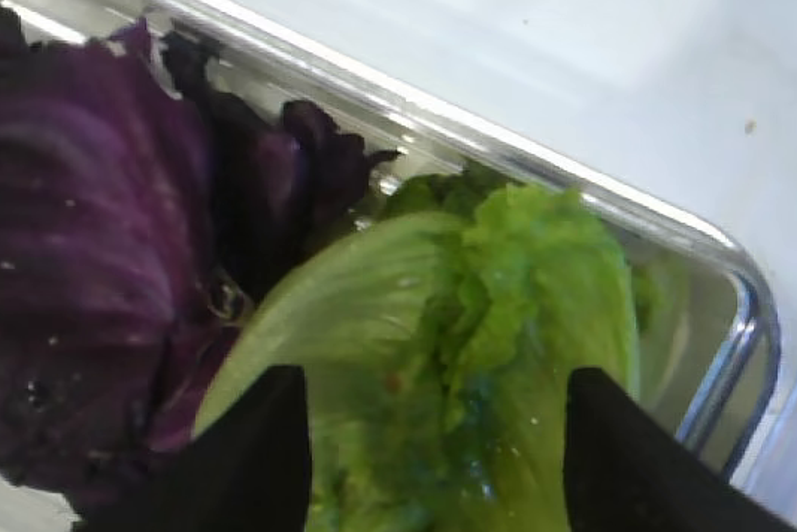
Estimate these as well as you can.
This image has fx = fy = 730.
how far forward along the gripper's axis is the cabbage at [117, 200] relative to the finger tips
a: 1.5 centimeters
b: 2.9 centimeters
b
Which way is the cabbage at [117, 200], left or right of the gripper jaws?
a: left
b: right
a
Wrist camera view: which way, up or down, to aim the gripper at the cabbage at [117, 200]?
a: up
b: down
a
